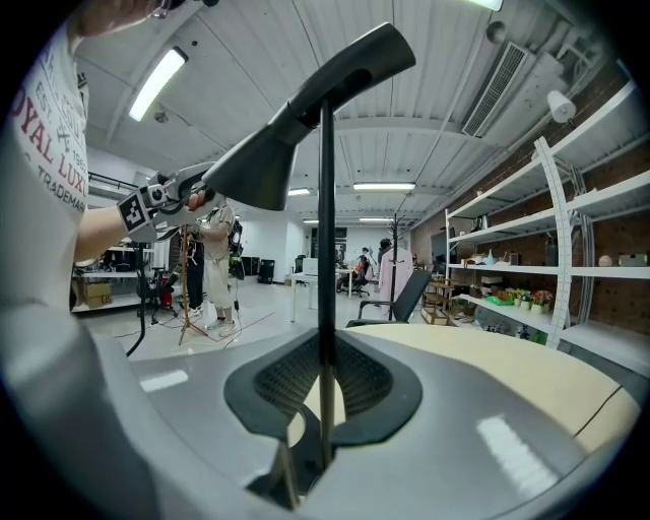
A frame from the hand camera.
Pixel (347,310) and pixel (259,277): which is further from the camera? pixel (259,277)
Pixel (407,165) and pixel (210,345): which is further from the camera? pixel (407,165)
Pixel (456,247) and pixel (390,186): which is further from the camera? pixel (390,186)
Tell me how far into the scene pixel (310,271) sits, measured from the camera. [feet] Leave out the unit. 7.7
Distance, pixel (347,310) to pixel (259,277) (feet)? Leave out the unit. 11.9
